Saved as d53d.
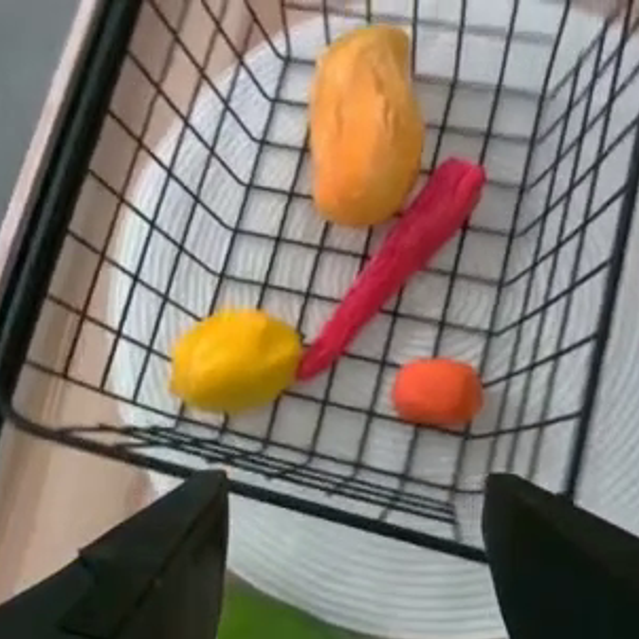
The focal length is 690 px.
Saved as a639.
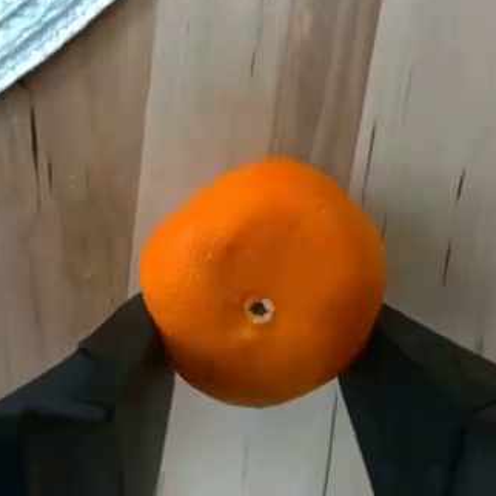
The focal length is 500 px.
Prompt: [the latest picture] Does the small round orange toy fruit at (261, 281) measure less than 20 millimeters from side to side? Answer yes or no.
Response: No

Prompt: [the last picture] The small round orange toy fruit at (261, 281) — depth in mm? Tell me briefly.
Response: The small round orange toy fruit at (261, 281) sits about 79 millimeters away.

